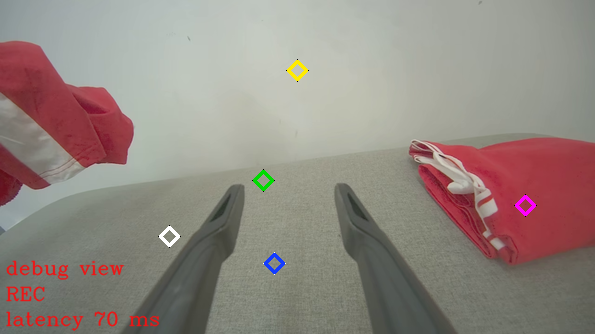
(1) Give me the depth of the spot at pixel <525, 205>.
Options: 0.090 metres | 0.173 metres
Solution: 0.173 metres
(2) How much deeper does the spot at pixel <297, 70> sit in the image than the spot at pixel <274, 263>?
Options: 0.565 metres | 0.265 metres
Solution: 0.265 metres
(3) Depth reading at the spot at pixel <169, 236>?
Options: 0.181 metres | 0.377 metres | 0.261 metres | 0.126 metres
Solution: 0.261 metres
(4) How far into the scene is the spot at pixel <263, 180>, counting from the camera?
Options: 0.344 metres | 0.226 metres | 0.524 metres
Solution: 0.344 metres
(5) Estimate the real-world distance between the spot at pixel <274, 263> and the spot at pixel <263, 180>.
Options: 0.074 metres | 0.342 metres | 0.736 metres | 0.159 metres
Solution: 0.159 metres
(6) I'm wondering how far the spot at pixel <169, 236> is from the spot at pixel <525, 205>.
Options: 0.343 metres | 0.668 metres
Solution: 0.343 metres
